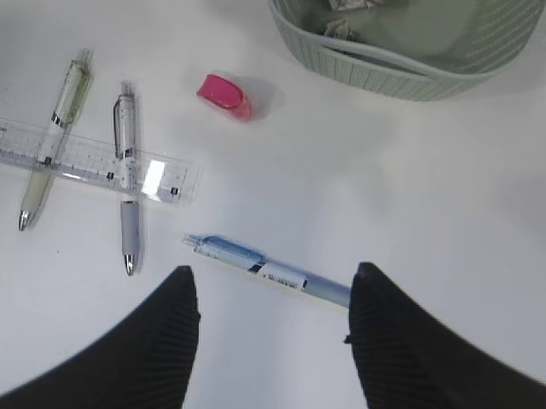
Question: Reading the picture downward from its upper edge, which comes last, the pink sharpener @ (217, 89) or the blue-grey pen @ (218, 247)?
1: the pink sharpener
2: the blue-grey pen
Answer: 2

Question: Using the usual image convention with the origin at the top-left corner, which has a greater row index: the pink sharpener @ (217, 89) or the blue-grey pen @ (218, 247)?
1: the pink sharpener
2: the blue-grey pen
Answer: 2

